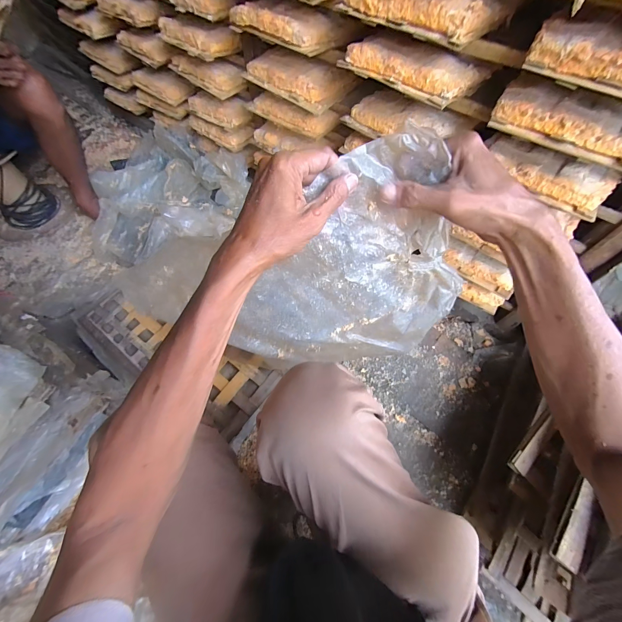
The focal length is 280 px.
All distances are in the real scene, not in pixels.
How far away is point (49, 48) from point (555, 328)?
2.323 m

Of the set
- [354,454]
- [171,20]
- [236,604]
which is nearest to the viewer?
[354,454]

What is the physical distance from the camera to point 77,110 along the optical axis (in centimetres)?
129.1

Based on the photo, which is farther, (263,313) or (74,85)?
(74,85)

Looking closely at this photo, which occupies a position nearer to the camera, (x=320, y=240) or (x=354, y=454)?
(x=354, y=454)

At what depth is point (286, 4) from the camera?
56.3 centimetres

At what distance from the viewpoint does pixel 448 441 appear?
2.392 ft

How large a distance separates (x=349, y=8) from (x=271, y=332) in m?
0.555

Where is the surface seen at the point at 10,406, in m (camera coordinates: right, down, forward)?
(-0.468, 0.148, 0.441)

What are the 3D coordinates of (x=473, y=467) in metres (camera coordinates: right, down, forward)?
(0.396, 0.383, 0.691)

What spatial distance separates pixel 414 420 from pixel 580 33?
2.518ft

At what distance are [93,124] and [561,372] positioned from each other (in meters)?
1.807

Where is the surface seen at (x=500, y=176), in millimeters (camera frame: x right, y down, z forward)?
(167, -119, 249)

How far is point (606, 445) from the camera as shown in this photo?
0.879 ft

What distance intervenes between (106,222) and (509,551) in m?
1.333

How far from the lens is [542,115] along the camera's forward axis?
16.84 inches

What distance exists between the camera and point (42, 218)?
1005mm

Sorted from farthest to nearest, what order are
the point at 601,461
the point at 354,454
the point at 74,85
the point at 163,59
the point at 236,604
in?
1. the point at 74,85
2. the point at 163,59
3. the point at 236,604
4. the point at 601,461
5. the point at 354,454

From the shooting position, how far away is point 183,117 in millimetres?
973

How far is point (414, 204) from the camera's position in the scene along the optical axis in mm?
259

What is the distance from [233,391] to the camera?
0.643m

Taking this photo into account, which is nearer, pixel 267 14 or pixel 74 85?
pixel 267 14

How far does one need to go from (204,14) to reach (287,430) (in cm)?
88.8
